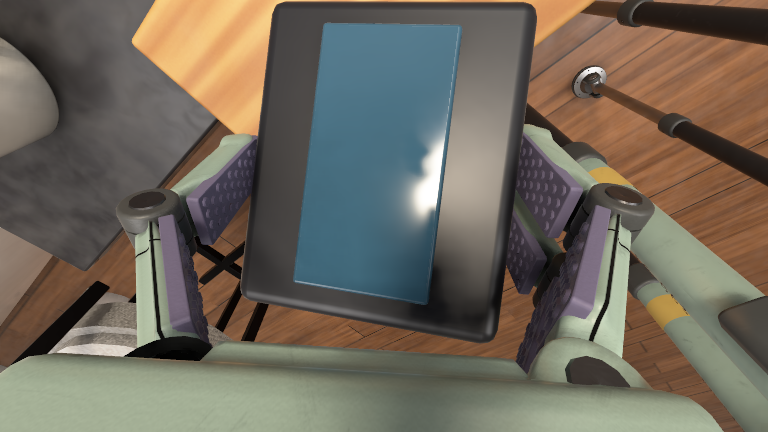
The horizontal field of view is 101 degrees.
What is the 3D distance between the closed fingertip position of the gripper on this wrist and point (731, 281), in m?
0.275

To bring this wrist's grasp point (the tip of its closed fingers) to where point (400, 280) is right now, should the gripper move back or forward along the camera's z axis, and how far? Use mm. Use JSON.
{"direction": "back", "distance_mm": 20}

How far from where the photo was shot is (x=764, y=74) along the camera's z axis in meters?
0.982

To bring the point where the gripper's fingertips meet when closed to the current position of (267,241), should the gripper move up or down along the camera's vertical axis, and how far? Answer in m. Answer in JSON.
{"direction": "down", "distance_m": 0.027}

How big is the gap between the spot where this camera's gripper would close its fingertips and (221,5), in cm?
22.5

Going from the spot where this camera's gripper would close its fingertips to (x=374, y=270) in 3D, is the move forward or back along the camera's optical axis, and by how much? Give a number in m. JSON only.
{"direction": "back", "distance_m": 0.018}

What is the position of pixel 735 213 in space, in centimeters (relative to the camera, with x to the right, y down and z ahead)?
(141.2, -1.0, 127.9)

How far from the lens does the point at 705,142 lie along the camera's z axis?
604 mm

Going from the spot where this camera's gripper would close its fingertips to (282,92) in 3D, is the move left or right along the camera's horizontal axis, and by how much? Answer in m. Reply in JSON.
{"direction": "left", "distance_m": 0.037}

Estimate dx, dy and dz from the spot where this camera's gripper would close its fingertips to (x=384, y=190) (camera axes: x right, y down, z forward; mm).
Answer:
(2, 8, -19)

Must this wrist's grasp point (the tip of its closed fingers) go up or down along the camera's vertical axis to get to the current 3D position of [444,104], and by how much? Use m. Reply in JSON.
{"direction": "up", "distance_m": 0.021}

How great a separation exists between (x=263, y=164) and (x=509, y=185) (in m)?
0.090

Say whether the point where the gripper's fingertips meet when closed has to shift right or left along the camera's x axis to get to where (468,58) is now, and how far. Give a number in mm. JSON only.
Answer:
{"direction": "right", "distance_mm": 30}

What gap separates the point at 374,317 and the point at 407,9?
0.110 meters

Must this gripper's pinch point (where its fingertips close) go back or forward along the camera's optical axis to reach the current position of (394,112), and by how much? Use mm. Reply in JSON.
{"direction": "back", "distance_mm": 19}

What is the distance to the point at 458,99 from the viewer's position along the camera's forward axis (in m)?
0.109

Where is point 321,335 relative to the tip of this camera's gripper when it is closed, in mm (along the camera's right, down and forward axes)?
(-363, 714, 1729)

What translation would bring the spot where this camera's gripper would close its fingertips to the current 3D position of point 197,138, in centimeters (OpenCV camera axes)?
(-19.0, -6.2, 19.7)

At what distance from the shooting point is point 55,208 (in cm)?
38.5

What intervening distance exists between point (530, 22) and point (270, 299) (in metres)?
0.135
